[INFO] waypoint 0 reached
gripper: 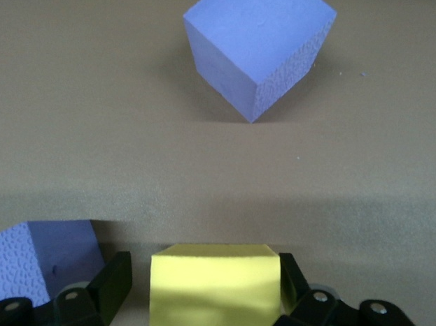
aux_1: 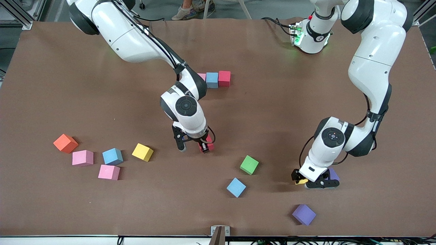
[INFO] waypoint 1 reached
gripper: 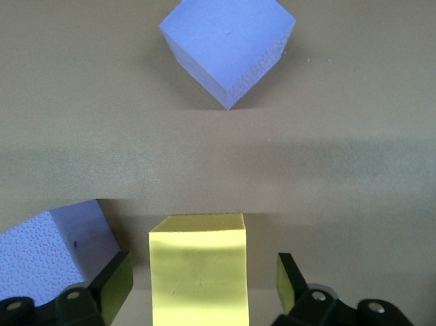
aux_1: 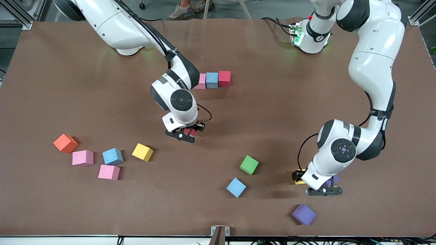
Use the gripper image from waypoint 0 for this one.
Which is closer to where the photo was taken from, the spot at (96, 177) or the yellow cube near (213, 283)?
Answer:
The yellow cube near (213, 283)
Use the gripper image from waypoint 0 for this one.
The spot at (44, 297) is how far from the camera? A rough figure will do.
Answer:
About 13 cm
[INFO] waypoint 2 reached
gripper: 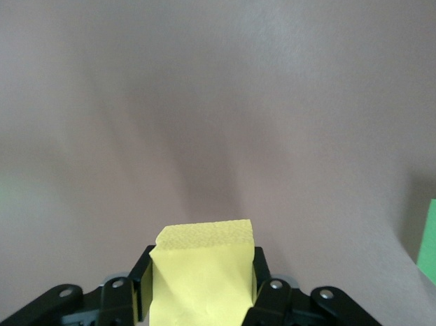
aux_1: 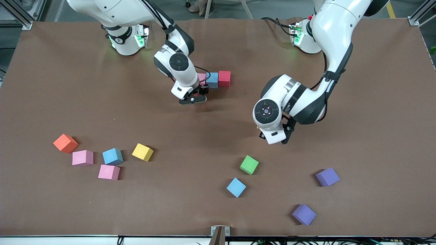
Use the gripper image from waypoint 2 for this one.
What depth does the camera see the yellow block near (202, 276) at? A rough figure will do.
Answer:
About 13 cm
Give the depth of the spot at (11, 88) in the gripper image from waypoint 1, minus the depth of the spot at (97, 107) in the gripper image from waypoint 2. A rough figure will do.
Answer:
-10 cm
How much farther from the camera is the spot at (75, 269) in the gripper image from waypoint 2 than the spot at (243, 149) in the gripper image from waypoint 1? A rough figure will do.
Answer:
14 cm
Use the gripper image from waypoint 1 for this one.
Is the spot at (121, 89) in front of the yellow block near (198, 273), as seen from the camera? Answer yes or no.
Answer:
No
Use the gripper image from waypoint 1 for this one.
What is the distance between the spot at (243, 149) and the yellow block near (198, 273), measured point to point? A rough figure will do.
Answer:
About 11 cm
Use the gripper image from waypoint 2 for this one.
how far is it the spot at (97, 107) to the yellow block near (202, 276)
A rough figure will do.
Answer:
About 28 cm
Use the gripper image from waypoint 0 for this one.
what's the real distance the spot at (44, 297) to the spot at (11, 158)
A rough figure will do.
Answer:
About 13 cm
